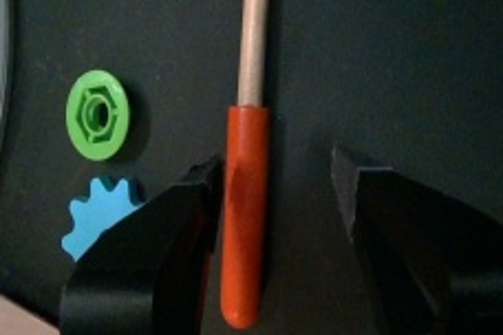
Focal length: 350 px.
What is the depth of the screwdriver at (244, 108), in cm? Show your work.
Actual span ≈ 1.6 cm
Edge pixels: (230, 108), (267, 109)
Span in pixels = √((267 - 230)² + (109 - 108)²) = 37 px
Depth = focal length × actual span / span in pixels = 350 × 1.6 / 37 = 15.1 cm
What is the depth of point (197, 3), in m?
0.16
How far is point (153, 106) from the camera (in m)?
0.17
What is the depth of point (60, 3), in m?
0.18
